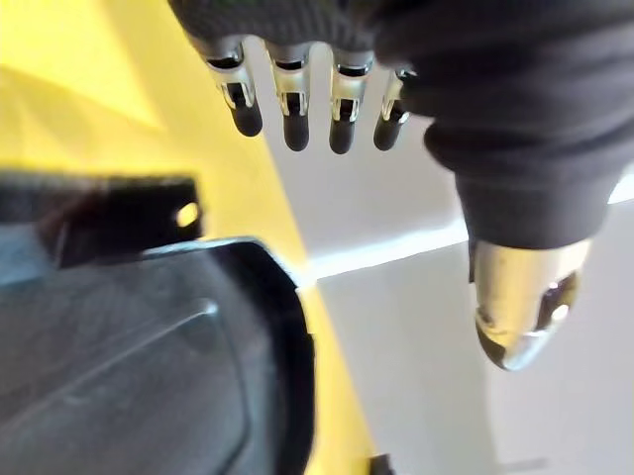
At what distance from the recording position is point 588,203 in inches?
3.42

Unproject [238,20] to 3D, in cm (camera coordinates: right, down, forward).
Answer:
(-1.9, -5.1, 6.5)

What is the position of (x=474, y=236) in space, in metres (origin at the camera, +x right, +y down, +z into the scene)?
(0.057, -0.009, 0.119)

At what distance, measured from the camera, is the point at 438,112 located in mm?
71

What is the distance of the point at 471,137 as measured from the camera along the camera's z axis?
0.077m

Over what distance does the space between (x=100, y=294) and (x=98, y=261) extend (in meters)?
0.013

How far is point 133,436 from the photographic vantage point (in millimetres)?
123

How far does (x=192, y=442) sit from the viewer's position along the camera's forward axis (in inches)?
5.72

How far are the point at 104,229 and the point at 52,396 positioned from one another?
0.209 feet

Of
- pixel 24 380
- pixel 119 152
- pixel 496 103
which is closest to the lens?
pixel 496 103

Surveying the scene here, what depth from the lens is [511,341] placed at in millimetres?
165

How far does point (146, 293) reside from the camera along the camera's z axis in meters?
0.144

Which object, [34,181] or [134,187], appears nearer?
[34,181]

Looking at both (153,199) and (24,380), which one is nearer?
(24,380)

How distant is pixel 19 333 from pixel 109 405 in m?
0.041

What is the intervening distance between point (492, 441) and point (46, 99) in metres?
0.962

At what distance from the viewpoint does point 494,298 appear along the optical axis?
0.464 feet

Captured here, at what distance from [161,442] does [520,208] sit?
16.5 centimetres

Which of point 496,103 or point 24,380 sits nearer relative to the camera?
point 496,103

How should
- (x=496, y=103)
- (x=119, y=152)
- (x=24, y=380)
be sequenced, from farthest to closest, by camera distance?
(x=119, y=152), (x=24, y=380), (x=496, y=103)

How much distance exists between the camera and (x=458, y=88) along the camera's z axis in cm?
6.1

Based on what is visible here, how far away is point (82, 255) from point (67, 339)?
0.103 ft

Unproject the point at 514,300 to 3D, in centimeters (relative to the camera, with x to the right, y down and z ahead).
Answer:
(8.3, 1.8, 13.6)
